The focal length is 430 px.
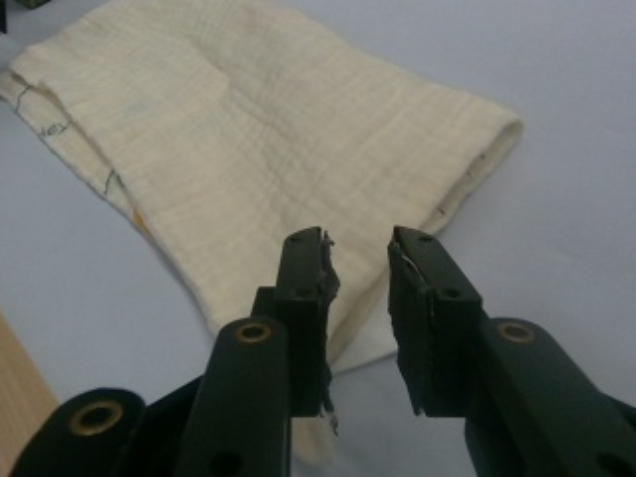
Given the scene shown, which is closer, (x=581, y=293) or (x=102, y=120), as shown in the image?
(x=581, y=293)

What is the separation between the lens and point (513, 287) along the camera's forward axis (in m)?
0.146

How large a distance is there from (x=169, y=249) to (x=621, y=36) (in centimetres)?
23.7

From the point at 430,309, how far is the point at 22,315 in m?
0.168

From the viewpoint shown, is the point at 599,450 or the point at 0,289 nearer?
the point at 599,450

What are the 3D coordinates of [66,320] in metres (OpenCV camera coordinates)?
(-0.098, 0.032, 0.167)

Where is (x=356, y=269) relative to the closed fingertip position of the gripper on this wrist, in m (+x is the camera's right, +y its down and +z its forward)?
(0.004, 0.002, 0.040)

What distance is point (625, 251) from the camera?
0.147m

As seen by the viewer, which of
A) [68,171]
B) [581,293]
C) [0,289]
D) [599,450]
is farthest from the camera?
[68,171]

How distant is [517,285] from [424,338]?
8.5 cm

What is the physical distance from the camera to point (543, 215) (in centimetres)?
16.0

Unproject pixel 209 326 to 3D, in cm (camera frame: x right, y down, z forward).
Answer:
(-3.9, 3.2, 15.5)

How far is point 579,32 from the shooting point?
217mm

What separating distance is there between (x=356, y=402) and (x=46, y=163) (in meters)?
0.198

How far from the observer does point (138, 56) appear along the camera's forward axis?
0.267 meters

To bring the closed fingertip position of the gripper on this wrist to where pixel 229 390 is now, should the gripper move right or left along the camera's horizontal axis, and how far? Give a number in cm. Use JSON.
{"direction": "left", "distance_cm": 2.2}

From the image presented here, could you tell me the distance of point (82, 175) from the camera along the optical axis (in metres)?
0.212

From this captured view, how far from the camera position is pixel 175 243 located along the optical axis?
0.178 m

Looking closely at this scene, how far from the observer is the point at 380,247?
6.28 inches

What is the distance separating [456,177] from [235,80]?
134 mm

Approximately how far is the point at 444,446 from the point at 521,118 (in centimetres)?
14.1

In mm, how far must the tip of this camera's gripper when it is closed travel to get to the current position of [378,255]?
45

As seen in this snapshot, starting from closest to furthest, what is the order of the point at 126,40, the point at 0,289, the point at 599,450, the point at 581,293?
the point at 599,450
the point at 581,293
the point at 0,289
the point at 126,40

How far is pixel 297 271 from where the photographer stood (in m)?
0.087

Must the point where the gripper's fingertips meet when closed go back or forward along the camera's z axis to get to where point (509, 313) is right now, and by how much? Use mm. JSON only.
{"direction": "forward", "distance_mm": 29}

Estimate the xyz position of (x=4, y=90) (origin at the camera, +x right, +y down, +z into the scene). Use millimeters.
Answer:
(-197, -93, 270)

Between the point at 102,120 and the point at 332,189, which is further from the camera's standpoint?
the point at 102,120
